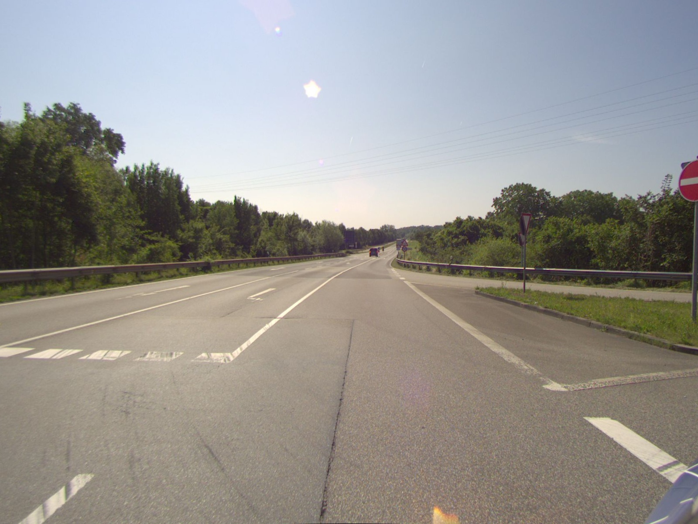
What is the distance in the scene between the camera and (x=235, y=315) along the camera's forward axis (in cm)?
964

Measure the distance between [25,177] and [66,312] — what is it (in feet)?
37.8

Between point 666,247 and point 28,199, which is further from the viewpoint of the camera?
point 666,247

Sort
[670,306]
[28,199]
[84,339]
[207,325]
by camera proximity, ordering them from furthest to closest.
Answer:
[28,199] → [670,306] → [207,325] → [84,339]

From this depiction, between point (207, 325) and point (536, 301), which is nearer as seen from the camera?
point (207, 325)

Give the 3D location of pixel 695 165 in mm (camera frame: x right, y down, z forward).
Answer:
(6434, -1720, 7997)

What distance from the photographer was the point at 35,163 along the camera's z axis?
1733 centimetres

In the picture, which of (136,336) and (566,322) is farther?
(566,322)

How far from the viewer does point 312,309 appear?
35.1ft

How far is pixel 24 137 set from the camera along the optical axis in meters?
16.2

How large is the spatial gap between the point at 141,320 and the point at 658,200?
26.7 metres

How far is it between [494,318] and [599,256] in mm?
24917

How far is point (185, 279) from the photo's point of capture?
67.3 feet

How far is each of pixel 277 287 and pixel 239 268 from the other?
47.7 feet

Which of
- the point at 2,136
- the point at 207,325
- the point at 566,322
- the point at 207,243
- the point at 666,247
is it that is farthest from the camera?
the point at 207,243

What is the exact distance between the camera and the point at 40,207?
18.9m

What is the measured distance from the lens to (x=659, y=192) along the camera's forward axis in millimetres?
24612

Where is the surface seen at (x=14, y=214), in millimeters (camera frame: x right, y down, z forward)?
(-14956, -2053, 19368)

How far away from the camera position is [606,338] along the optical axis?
7497mm

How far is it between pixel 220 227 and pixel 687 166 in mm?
65231

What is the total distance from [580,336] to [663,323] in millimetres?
1776

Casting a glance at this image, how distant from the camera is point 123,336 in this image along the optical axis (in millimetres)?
7181

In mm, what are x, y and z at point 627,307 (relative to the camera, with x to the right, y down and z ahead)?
(6454, 1001, 10004)
